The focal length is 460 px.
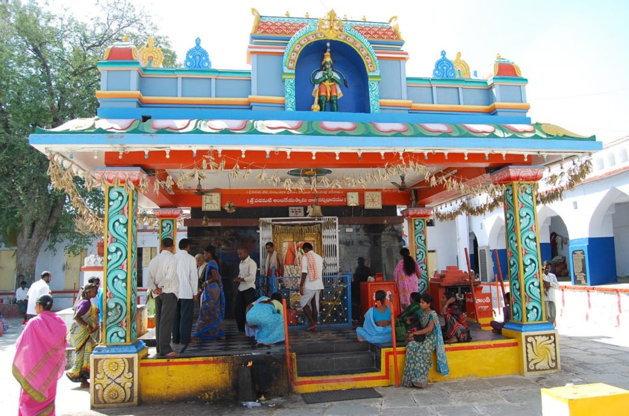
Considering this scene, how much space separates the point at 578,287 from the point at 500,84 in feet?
26.7

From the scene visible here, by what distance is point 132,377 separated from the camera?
19.6ft

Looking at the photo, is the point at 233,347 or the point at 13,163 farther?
the point at 13,163

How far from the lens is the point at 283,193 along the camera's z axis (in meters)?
10.5

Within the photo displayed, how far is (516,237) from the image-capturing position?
7.18 metres

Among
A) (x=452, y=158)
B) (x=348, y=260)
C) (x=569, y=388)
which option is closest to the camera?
(x=569, y=388)

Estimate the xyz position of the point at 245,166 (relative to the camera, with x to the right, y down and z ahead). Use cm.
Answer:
(-105, -63, 710)

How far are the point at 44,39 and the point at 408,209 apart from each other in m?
15.3

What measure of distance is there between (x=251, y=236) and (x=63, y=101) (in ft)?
38.5

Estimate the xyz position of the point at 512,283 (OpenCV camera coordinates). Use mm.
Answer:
(3122, 1191, 7309)

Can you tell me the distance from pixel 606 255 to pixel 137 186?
45.3 ft

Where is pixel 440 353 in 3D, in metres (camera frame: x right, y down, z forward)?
(1.80, 2.07, 6.59)

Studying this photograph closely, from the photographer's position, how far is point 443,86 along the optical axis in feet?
26.7

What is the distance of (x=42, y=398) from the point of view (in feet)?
15.6

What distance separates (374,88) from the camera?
7793 millimetres

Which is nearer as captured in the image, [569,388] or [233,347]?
[569,388]

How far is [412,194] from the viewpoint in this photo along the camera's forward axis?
440 inches

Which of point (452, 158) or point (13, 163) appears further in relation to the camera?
point (13, 163)

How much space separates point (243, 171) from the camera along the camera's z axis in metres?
7.89

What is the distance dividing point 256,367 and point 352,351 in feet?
5.85

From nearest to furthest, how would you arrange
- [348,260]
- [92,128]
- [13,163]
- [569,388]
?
[569,388] → [92,128] → [348,260] → [13,163]

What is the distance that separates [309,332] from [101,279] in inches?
227

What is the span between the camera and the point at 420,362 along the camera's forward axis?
21.1ft
